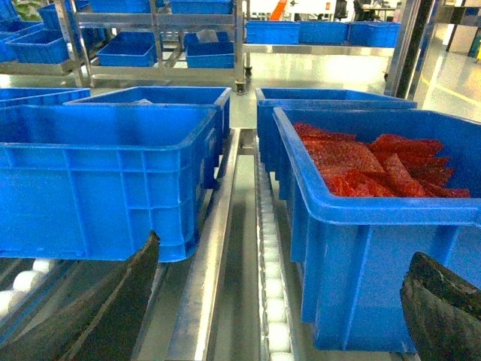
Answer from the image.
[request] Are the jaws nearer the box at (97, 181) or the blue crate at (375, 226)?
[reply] blue crate
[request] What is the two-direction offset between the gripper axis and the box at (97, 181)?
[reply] left: 18.6 cm, down: 10.1 cm
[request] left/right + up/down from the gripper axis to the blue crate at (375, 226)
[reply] right: 8.5 cm, down: 6.6 cm
